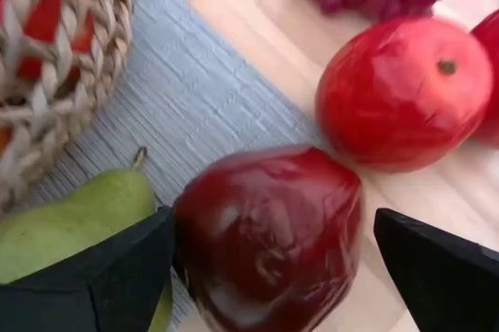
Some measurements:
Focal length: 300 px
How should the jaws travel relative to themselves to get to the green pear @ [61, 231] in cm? 8.1 centimetres to the left, 0.5 centimetres down and 0.2 centimetres back.
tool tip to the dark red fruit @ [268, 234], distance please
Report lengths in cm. Something like 1.2 centimetres.
